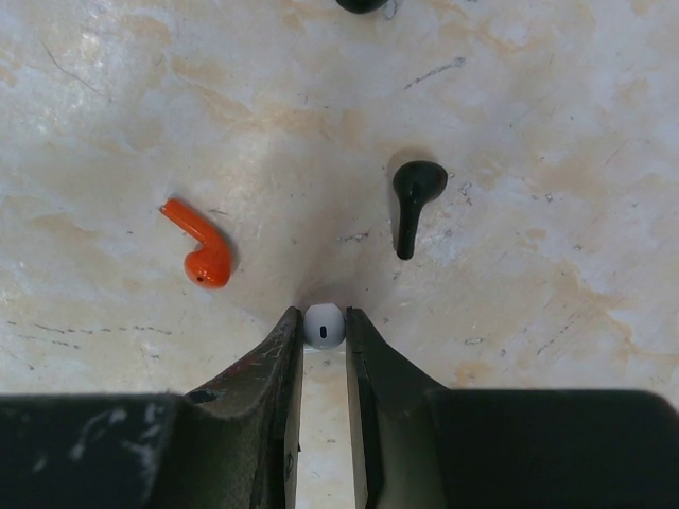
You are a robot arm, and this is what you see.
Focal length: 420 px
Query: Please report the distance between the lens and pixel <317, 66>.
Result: Depth: 122mm.
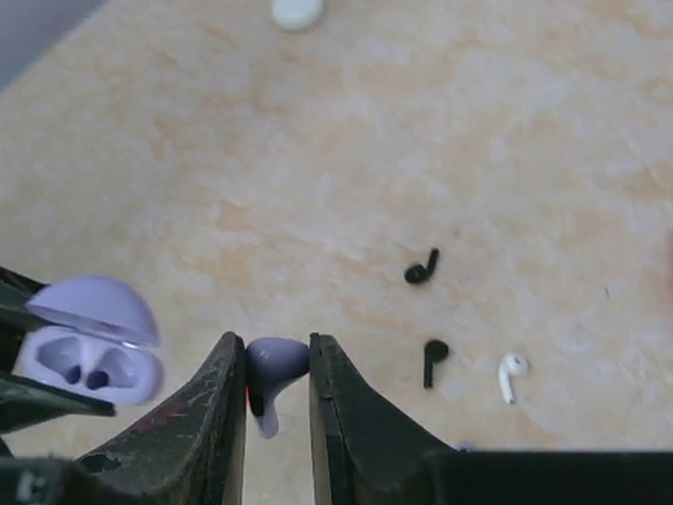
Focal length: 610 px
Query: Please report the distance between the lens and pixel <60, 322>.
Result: Depth: 205mm.
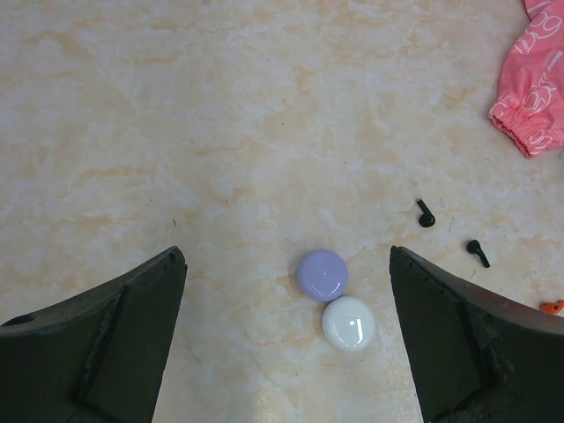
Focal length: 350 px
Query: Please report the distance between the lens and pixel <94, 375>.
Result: Depth: 79mm.
